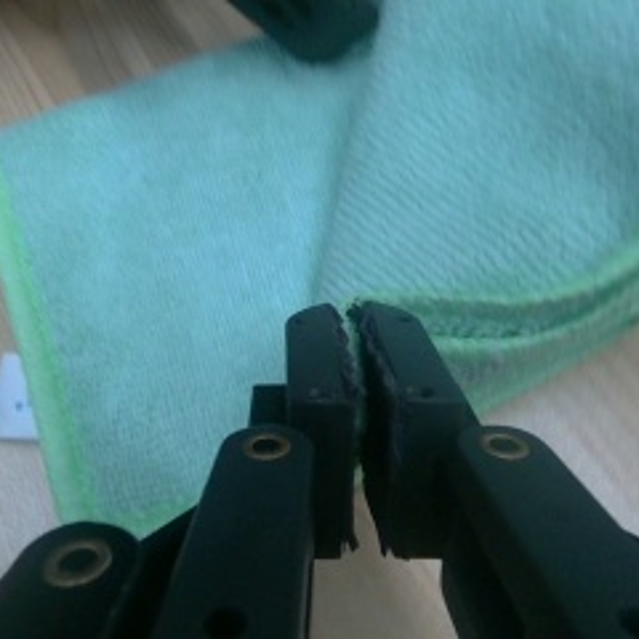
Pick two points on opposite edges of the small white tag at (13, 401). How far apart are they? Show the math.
Physical size ≈ 2.1 cm
Edge pixels: (13, 352), (13, 440)
Size in the image = 440 - 352 = 88 px
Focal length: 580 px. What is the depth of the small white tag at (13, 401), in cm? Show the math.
Depth = focal length · physical size / size in the image = 580 · 2.1 / 88 = 13.8 cm
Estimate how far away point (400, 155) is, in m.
0.120
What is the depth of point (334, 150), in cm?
15.0
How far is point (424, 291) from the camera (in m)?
0.103
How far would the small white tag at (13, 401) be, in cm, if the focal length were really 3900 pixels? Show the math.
Depth = focal length · physical size / size in the image = 3900 · 2.1 / 88 = 93.1 cm
